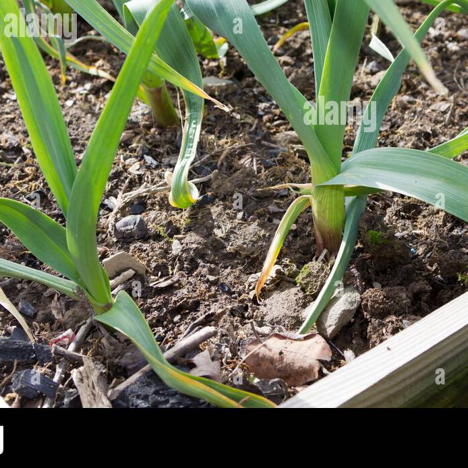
What's the camera's distance to the dead leaf at (288, 357)? Tell me briefly.
It's 29.2 inches away.
